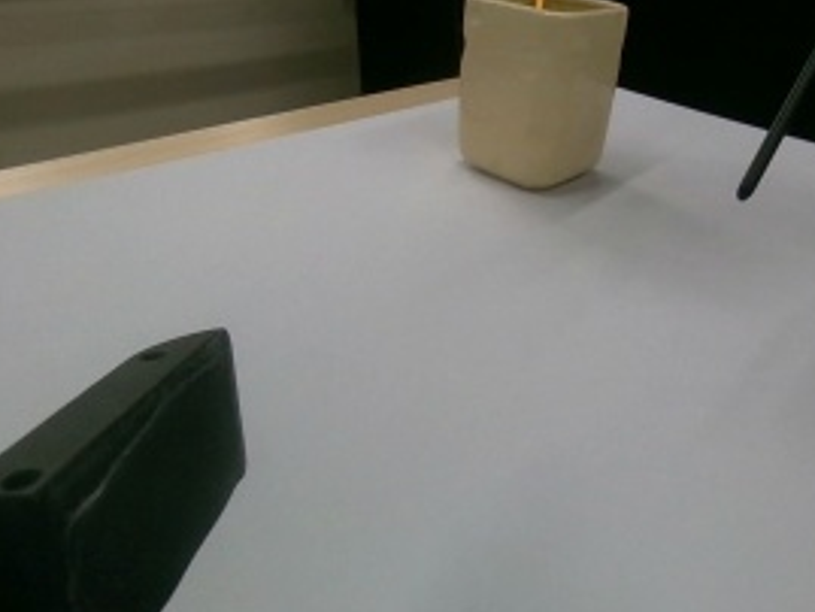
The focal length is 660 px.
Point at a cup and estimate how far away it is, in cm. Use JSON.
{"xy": [540, 56], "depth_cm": 37.8}
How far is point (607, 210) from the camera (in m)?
0.416
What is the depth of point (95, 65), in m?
1.336
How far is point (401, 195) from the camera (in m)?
0.407
